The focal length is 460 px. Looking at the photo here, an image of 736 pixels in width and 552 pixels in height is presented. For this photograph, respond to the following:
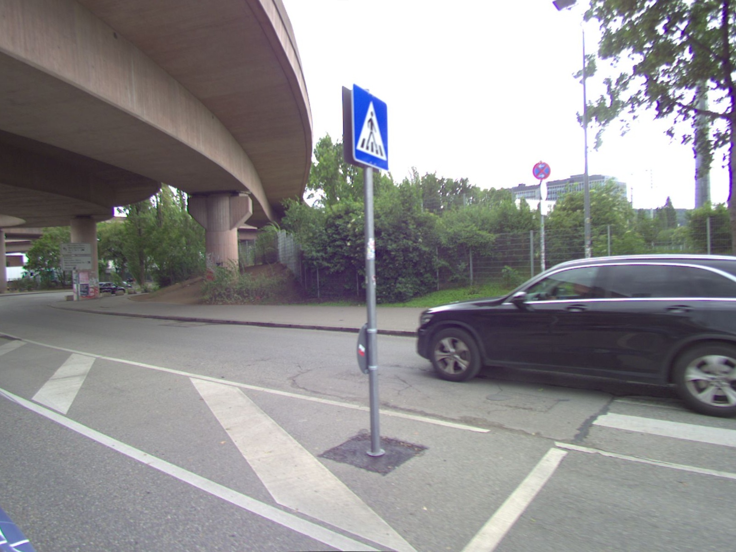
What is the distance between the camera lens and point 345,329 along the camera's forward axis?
12.4 m

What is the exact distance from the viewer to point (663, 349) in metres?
4.93

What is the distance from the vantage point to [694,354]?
15.8ft

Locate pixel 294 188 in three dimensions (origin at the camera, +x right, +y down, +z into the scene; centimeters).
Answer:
(-711, -818, 4400)

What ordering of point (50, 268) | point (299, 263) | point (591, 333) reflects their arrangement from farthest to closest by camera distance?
1. point (50, 268)
2. point (299, 263)
3. point (591, 333)

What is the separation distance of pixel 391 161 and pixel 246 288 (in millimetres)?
21825

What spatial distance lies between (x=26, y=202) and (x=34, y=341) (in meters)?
20.4

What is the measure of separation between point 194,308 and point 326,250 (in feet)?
24.2

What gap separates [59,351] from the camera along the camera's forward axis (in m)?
9.89

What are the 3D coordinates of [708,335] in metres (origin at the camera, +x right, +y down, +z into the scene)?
(3.36, 0.57, 4.72)

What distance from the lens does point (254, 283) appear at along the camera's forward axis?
2841 centimetres

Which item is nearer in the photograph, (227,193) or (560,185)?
(560,185)

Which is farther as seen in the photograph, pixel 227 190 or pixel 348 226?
pixel 227 190

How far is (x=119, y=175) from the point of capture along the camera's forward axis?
32.8 meters

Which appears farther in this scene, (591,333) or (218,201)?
(218,201)

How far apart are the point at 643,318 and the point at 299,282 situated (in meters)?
20.7

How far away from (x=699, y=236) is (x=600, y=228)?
10.2 ft

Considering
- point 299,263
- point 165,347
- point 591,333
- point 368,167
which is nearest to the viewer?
point 368,167

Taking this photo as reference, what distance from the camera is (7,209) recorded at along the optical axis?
29561mm

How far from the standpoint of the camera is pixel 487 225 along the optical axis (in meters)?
18.9

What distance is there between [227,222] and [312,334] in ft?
58.7

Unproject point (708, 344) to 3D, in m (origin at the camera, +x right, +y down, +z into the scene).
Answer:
(3.35, 0.66, 4.70)

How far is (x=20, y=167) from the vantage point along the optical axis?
905 inches
